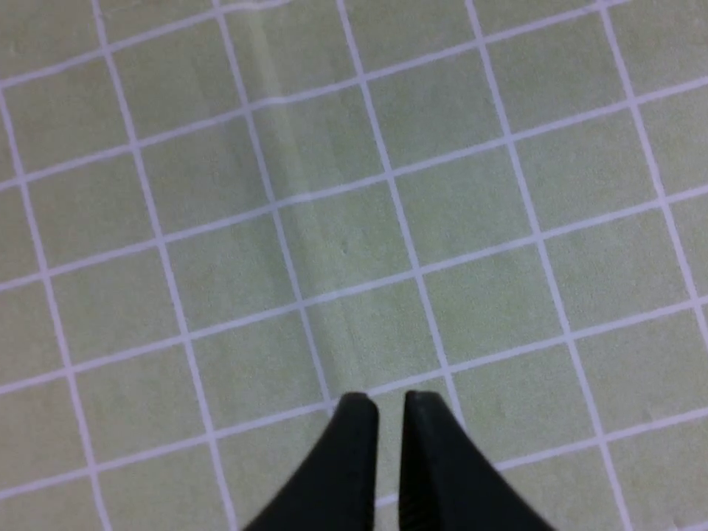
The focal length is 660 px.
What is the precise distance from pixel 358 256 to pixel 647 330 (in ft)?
0.366

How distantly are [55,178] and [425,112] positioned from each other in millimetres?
149

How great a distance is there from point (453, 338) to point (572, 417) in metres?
0.053

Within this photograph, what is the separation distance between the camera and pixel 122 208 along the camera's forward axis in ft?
0.877

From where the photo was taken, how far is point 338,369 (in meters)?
0.254

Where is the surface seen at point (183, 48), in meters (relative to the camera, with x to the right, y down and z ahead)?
(-0.067, -0.086, 0.268)

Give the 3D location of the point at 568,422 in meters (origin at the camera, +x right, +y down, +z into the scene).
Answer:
(0.080, 0.058, 0.245)

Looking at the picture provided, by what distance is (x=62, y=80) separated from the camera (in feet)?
0.895

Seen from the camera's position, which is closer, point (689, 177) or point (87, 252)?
point (689, 177)

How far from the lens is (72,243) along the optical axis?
26.8 centimetres

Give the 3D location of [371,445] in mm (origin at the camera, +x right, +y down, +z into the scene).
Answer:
(2, 26, 95)

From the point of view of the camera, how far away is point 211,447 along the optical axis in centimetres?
25.8

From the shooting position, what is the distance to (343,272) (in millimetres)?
257

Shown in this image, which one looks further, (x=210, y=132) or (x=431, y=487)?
(x=210, y=132)

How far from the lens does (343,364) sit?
25.4cm

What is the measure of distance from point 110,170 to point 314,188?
82 millimetres

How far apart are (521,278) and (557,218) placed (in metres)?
0.026

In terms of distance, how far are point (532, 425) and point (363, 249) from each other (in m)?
0.092

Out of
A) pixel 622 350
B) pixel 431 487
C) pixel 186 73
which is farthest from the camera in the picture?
pixel 186 73

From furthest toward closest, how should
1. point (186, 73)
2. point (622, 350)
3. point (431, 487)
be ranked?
point (186, 73) > point (622, 350) > point (431, 487)

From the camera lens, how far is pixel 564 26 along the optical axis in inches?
10.02

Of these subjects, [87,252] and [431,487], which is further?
[87,252]

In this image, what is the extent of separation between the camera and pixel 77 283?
0.267 m
